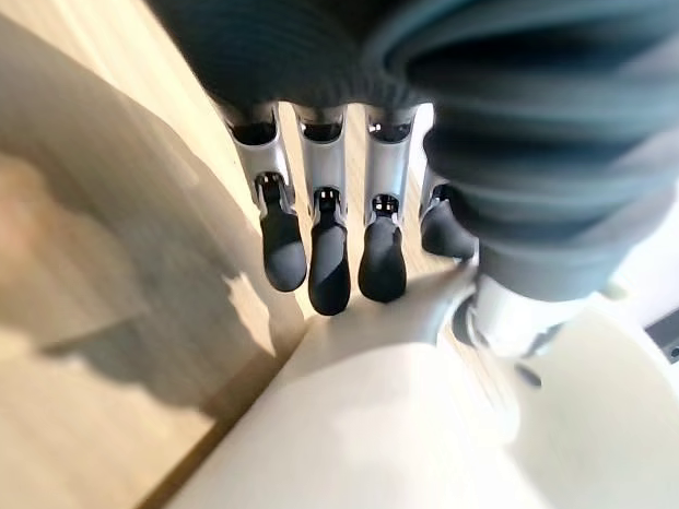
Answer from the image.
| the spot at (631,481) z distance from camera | 4.9 in |
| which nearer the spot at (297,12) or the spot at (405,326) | The spot at (297,12) |
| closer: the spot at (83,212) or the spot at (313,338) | The spot at (83,212) |
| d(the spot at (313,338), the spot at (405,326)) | 1.2 in |
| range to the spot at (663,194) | 1.8 in |
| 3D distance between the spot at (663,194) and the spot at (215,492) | 3.6 in |
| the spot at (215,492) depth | 2.6 in |
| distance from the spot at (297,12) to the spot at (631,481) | 7.6 in |
